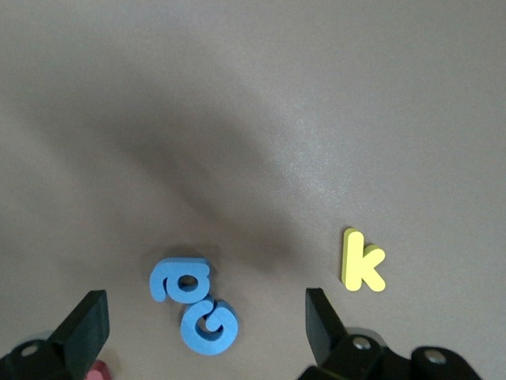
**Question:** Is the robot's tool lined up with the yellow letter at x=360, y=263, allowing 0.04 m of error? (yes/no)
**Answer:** no

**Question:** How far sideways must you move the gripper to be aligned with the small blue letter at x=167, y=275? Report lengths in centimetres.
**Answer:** Estimate: 2.3 cm left.

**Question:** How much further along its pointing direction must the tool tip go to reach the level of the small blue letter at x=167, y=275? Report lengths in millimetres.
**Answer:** The small blue letter at x=167, y=275 is 19 mm ahead.

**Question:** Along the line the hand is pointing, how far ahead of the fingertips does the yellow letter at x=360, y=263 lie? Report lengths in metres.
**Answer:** 0.018 m from the fingertips.

